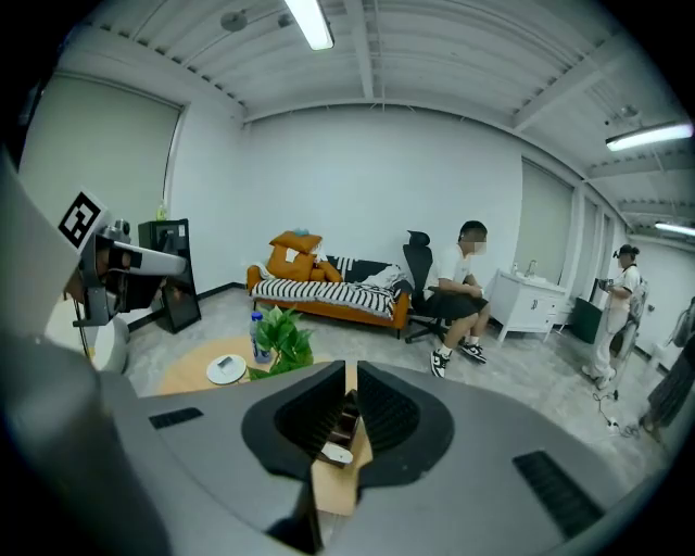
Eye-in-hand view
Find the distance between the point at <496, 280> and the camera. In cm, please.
172 cm.

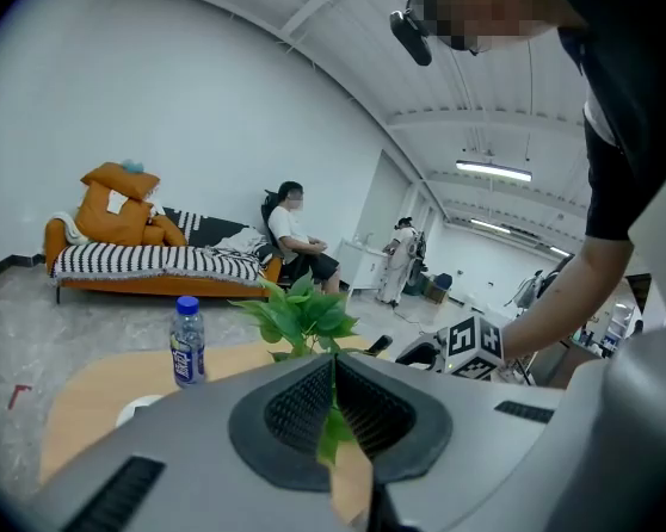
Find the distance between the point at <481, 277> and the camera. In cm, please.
449 cm.

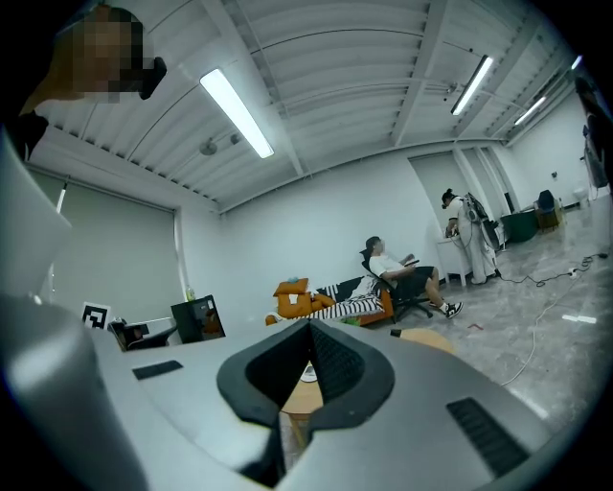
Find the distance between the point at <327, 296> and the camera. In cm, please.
225 cm.

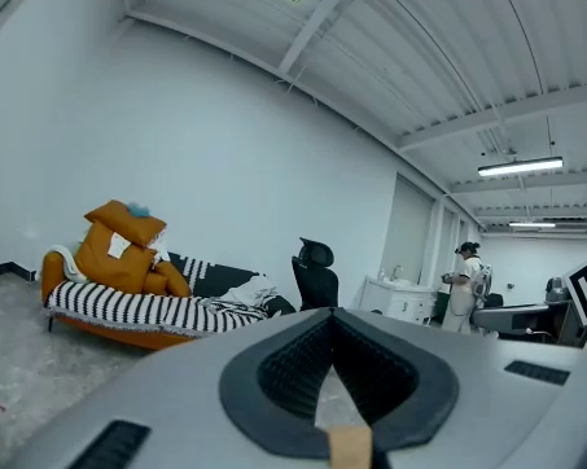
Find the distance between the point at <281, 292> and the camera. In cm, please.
206 cm.

